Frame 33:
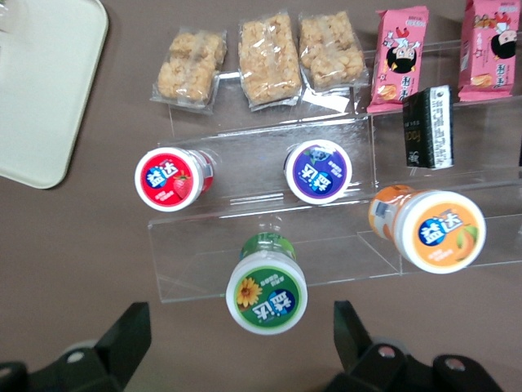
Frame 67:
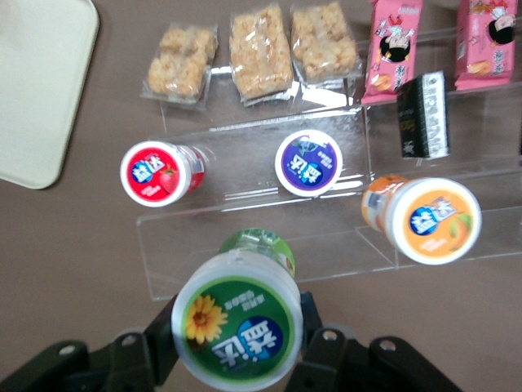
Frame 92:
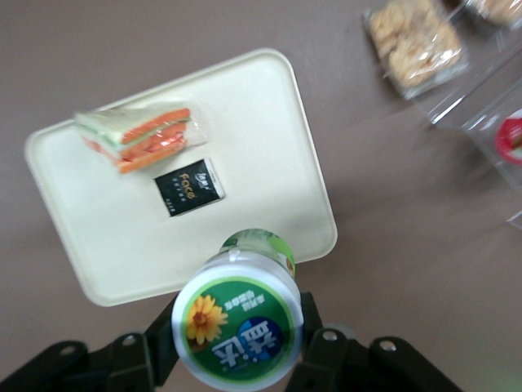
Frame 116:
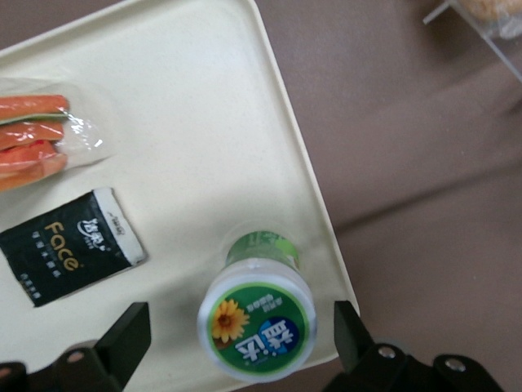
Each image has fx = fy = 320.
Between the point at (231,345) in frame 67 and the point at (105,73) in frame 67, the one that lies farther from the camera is the point at (105,73) in frame 67.
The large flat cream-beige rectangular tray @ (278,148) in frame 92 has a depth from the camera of 39.4cm.
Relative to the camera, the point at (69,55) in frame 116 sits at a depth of 20.4cm.
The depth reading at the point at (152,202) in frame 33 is 26.5cm.
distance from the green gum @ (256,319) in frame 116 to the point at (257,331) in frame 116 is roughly 0.5cm
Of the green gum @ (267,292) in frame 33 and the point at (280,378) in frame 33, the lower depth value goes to the green gum @ (267,292) in frame 33.
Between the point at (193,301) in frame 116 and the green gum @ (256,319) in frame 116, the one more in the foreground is the green gum @ (256,319) in frame 116.
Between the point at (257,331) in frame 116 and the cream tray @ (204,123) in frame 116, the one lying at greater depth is the cream tray @ (204,123) in frame 116.
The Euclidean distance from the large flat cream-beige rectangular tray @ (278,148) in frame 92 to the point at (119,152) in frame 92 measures 18.2cm.
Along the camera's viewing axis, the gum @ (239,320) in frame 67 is 12.3cm out.
